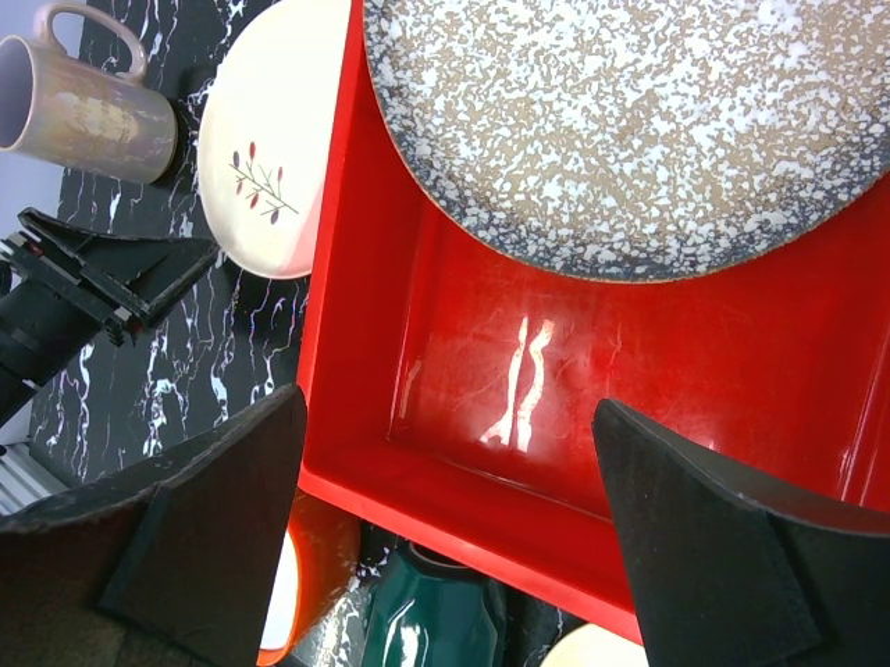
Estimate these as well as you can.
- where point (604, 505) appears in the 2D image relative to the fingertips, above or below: below
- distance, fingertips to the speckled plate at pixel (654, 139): 18.9 centimeters
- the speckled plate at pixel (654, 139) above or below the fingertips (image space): above
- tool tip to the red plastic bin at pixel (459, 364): 19.6 centimeters
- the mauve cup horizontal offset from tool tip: 29.0 centimeters to the left
